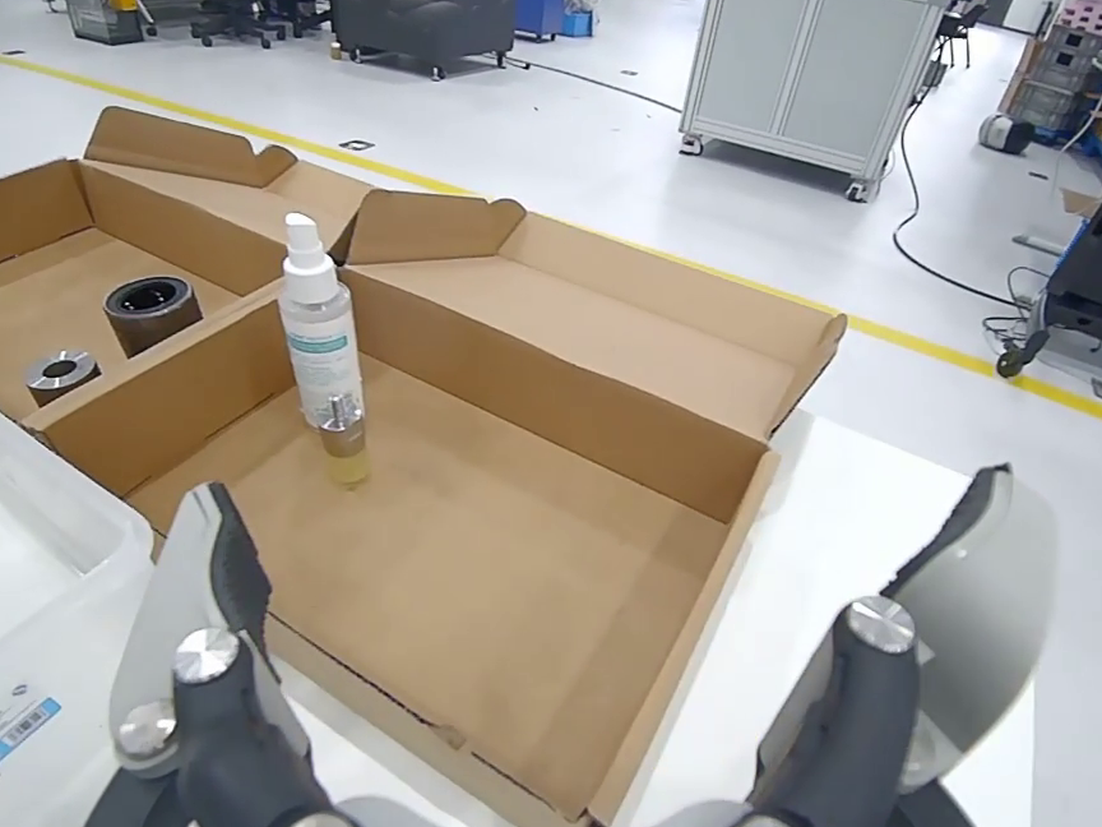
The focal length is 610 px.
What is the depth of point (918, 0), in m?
2.275
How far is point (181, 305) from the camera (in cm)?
38.2
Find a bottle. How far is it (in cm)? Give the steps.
Location: (316, 306)
Edges: (296, 213), (334, 397)
Size in pixels = √((334 − 296)² + (397 − 213)²) = 188 px
Physical size ≈ 10.6 cm
Depth = focal length × physical size / size in pixels = 610 × 10.6 / 188 = 34.4 cm
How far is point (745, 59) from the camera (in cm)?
268.0
